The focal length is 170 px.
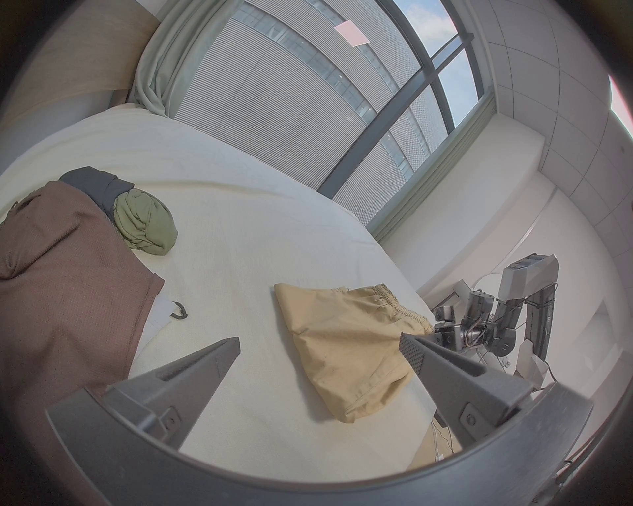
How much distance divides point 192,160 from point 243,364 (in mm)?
604

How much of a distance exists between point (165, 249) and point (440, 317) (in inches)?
20.01

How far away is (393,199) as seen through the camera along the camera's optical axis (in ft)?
5.672

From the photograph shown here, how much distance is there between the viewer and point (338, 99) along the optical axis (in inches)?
39.19

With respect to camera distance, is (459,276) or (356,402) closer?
(356,402)

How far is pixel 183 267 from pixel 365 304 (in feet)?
1.090

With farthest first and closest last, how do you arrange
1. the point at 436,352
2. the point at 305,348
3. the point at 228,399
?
the point at 305,348 → the point at 228,399 → the point at 436,352

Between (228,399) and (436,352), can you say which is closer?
(436,352)

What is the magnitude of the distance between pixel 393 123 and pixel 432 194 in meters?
1.090

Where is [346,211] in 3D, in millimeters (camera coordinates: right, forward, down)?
(266, 1488, -378)

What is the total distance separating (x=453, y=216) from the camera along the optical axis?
1.628m

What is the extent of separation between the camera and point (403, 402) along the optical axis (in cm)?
28.4

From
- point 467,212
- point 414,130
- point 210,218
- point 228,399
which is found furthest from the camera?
point 467,212

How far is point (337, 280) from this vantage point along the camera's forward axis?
1.644ft

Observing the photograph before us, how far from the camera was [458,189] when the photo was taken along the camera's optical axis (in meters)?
1.591

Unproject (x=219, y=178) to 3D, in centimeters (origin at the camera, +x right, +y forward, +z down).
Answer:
(-30.7, 47.6, -23.9)

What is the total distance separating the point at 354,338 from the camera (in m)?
0.253

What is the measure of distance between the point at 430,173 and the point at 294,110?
151.0cm

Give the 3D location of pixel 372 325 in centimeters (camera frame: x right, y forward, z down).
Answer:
(9.5, 27.0, 12.1)

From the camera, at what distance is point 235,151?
0.820m

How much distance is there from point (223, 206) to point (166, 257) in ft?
0.728

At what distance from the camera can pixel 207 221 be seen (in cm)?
32.4
